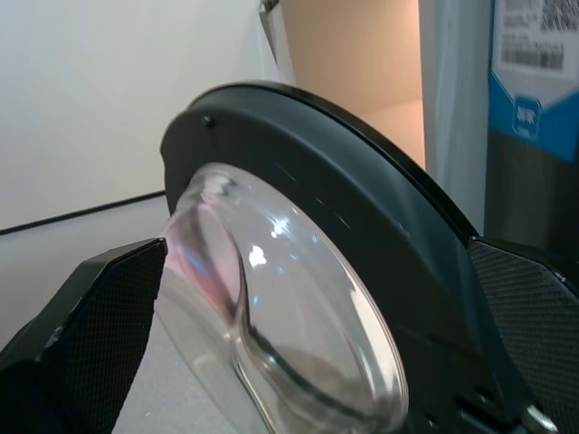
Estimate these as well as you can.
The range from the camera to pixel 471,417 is 188mm.
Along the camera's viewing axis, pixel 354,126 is 208mm out.
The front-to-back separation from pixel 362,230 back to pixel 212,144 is 73mm.
